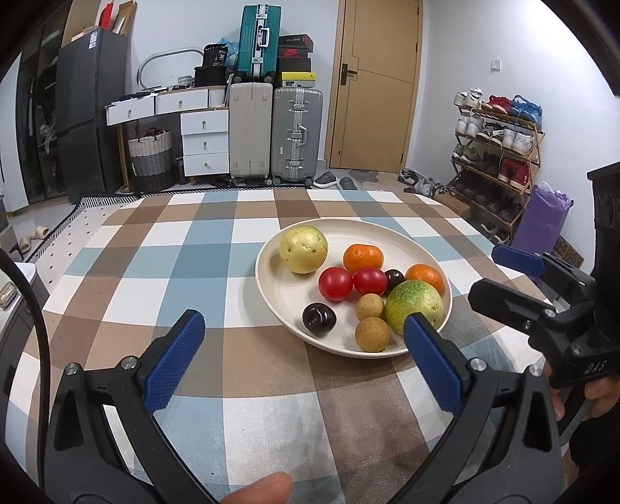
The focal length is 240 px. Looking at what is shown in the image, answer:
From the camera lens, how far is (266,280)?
254 mm

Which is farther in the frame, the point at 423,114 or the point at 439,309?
the point at 423,114

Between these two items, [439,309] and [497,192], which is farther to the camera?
[497,192]

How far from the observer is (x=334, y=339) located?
0.687 feet

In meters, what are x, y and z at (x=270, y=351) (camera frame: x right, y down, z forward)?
(-0.030, 0.098, 0.199)

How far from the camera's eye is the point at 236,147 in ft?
5.86

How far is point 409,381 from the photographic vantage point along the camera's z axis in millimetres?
172

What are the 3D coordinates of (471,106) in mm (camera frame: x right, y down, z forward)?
(1342, -1093, 1305)

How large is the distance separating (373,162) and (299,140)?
44.65 inches

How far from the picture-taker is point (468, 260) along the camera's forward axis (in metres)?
0.34

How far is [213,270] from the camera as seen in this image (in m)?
0.28

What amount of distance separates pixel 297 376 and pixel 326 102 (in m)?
2.48

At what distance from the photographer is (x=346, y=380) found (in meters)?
0.18

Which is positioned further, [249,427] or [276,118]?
[276,118]

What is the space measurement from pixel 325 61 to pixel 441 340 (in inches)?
100.68

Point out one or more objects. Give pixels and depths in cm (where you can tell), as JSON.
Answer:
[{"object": "shoe rack", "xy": [496, 155], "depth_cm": 130.6}, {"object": "cream plate", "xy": [271, 295]}]

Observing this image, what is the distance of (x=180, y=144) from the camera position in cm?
186.8

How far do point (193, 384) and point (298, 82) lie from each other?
6.675 feet
